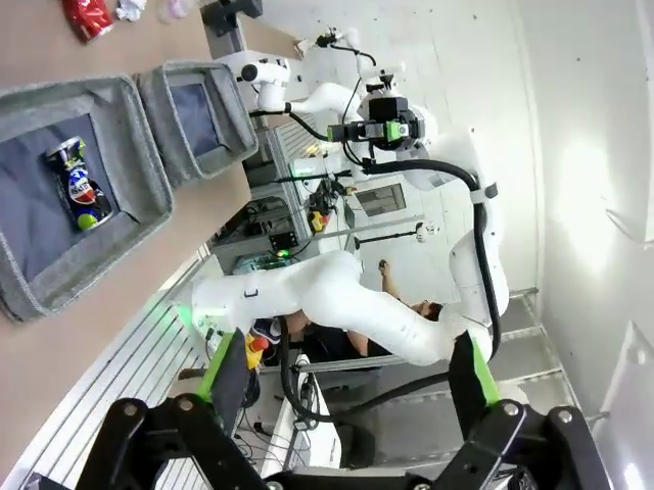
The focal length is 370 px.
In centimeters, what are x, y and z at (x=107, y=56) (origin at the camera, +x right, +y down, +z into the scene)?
(-35.8, -31.1, 46.1)

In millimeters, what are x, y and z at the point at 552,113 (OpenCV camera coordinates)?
(1776, -1095, 2474)

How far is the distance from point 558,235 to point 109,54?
3.307 m

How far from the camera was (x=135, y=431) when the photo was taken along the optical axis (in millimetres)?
83

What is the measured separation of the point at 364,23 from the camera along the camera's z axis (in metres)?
2.815

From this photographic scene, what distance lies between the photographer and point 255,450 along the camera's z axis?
36.41 inches

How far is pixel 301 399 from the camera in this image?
1.127 meters

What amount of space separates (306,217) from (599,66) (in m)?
2.011

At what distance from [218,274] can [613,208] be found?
2285 millimetres

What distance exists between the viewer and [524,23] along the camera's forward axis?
243.7 centimetres

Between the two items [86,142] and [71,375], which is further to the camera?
[86,142]

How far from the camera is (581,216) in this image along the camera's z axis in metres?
2.318

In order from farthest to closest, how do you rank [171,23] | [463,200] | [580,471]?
[463,200], [171,23], [580,471]

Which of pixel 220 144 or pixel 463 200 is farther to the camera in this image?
pixel 463 200

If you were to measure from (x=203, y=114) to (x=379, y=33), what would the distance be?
270.4 cm

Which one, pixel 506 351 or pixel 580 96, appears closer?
pixel 580 96

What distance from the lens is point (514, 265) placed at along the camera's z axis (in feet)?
11.401

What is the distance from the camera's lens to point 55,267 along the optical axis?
0.351m

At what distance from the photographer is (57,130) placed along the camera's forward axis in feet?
1.199

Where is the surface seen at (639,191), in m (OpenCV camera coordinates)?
(1.700, -0.324, 1.523)

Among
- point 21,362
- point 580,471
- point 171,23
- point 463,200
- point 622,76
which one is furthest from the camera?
point 463,200

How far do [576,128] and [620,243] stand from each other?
2.896 ft

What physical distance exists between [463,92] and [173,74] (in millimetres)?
2898
